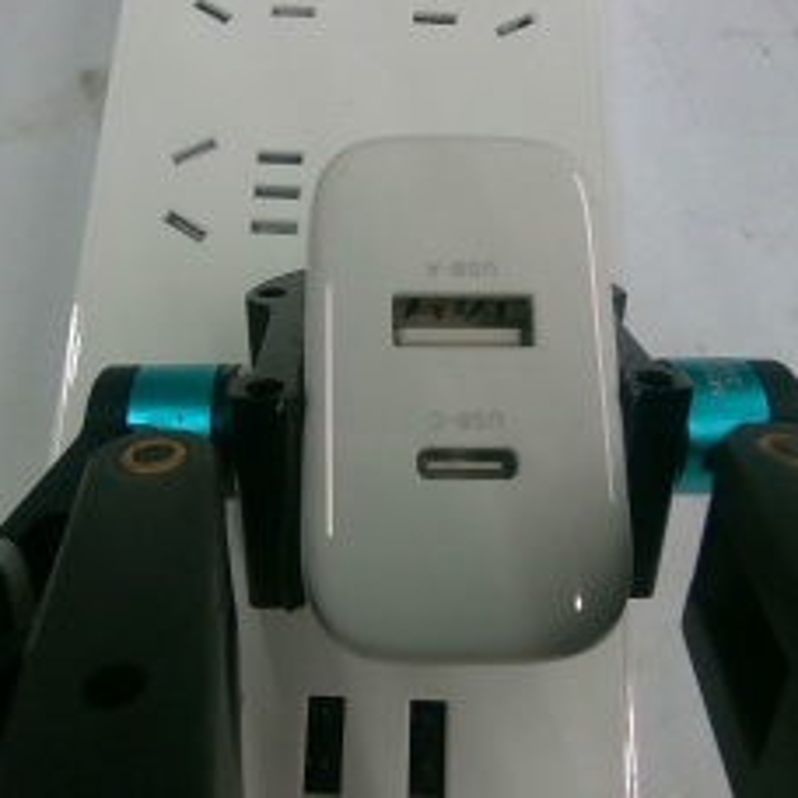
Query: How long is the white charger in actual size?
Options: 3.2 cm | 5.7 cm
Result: 5.7 cm
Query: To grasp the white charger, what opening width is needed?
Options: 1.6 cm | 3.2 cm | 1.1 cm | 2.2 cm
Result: 3.2 cm
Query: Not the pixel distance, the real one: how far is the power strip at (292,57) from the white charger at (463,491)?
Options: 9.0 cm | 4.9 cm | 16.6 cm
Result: 9.0 cm
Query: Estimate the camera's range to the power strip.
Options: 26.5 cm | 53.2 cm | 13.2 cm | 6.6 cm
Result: 13.2 cm
